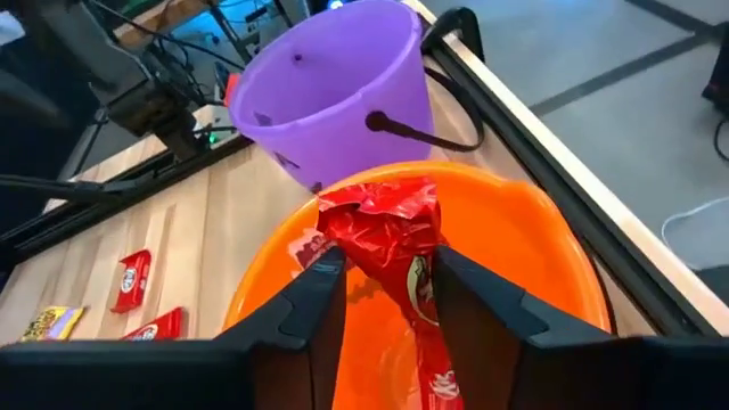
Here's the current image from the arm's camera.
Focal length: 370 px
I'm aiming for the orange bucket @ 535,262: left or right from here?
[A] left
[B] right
B
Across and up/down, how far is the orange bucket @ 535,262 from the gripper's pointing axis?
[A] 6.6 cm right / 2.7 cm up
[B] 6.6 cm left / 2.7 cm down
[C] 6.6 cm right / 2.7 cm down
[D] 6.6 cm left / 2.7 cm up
C
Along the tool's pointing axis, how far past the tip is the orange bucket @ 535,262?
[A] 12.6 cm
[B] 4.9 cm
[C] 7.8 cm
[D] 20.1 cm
B
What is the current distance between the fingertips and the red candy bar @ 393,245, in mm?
8 mm
